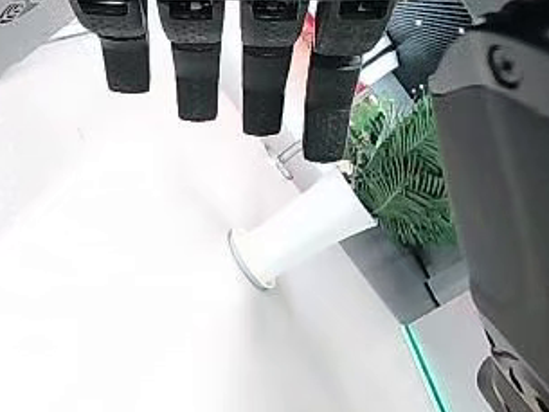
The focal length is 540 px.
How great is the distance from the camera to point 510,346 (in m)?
0.093

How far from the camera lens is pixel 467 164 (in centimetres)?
8.3

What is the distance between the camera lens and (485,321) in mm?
97

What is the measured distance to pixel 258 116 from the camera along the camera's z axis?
18.5 cm

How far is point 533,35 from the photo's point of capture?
0.061 metres
